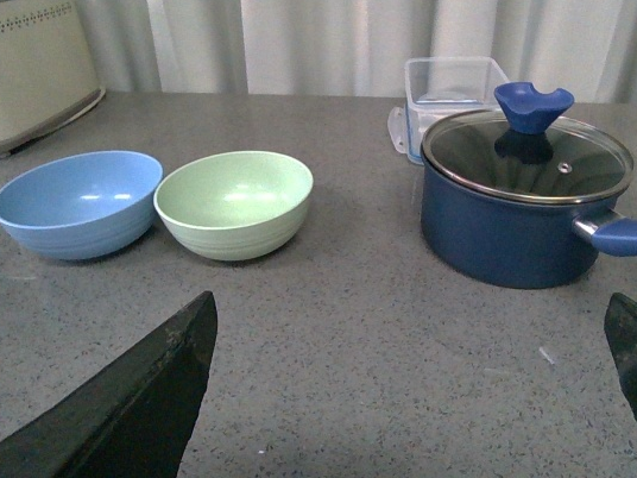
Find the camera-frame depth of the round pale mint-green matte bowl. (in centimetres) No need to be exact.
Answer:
46
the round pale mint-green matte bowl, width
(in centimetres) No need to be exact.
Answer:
13
